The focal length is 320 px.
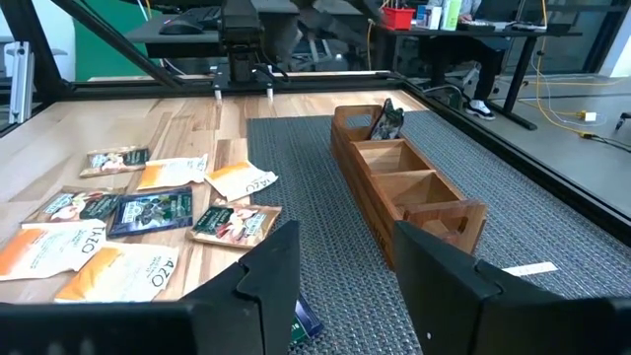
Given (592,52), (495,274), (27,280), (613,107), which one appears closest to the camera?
(495,274)

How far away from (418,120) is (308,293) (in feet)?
1.413

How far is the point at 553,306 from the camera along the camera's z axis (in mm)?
43

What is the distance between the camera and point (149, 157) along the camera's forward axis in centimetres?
44.0

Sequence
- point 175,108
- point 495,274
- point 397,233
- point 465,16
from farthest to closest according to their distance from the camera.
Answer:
point 465,16 > point 175,108 > point 397,233 > point 495,274

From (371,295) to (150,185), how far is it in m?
0.285

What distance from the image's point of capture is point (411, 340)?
223 mm

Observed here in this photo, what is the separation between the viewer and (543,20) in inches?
97.32

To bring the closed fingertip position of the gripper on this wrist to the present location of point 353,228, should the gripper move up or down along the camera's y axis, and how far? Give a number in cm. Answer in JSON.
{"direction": "down", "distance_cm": 3.2}

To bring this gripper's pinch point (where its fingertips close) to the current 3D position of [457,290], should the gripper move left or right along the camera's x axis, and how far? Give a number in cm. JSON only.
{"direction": "right", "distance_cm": 1.8}

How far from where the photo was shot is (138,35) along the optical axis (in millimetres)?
912

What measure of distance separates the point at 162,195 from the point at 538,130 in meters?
3.121

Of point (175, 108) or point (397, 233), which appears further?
point (175, 108)

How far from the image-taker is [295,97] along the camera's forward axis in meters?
0.680

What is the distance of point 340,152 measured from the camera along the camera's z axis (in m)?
0.414

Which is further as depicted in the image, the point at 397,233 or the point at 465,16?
the point at 465,16

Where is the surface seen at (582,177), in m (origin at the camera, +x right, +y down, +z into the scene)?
(1.696, -0.011, 2.042)

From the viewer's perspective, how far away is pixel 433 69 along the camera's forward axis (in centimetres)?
296.5

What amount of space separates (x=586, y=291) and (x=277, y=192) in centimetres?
30.4

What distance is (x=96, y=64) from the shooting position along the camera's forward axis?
8.960 ft

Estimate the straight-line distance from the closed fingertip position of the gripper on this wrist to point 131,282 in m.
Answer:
0.224

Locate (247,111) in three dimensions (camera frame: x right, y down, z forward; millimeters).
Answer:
(-135, -125, 597)

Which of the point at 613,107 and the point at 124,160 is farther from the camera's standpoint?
the point at 613,107

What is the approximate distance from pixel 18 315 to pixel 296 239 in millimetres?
62

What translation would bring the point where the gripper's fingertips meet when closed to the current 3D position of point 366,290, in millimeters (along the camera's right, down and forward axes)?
(27, 72, 150)

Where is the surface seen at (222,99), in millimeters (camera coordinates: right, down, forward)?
(-202, -165, 658)

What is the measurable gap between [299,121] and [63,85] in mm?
475
